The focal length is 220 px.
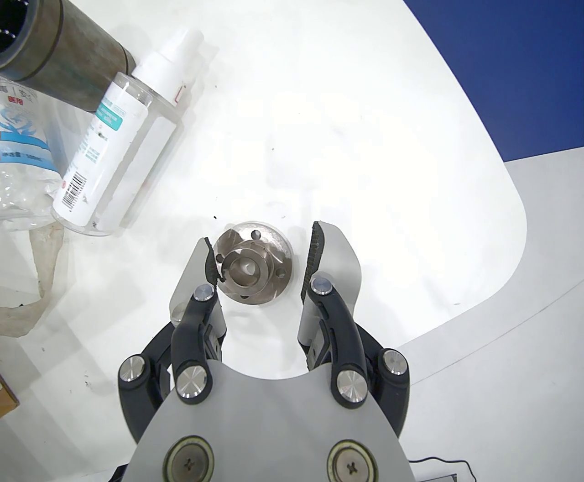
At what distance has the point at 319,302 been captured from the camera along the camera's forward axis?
0.074m

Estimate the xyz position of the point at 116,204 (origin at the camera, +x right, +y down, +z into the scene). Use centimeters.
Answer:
(-10.3, -1.8, 13.6)

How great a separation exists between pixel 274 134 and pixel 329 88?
4.5 cm

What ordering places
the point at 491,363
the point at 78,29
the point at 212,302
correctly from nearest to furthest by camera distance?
1. the point at 212,302
2. the point at 78,29
3. the point at 491,363

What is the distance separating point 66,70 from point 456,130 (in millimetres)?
227

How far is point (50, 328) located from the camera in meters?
0.184

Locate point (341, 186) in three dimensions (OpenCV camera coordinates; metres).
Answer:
(0.039, -0.031, 0.143)

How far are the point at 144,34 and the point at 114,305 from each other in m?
0.205

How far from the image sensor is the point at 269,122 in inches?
5.63

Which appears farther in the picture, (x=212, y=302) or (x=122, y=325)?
(x=122, y=325)

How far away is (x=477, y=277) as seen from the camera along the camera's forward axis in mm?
141

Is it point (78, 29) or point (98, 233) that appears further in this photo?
point (98, 233)

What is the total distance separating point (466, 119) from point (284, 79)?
120 mm

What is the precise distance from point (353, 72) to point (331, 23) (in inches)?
1.37

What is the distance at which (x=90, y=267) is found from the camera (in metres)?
0.172

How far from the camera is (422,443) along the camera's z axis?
87.6cm

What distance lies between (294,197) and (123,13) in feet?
0.609

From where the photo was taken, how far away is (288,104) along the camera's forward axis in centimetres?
14.1

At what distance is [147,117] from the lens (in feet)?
0.387

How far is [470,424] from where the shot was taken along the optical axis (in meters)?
0.833

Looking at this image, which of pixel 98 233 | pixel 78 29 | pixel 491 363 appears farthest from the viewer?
pixel 491 363

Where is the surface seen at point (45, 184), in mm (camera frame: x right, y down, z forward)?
(-154, -32, 136)

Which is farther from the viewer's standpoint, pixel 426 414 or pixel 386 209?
pixel 426 414
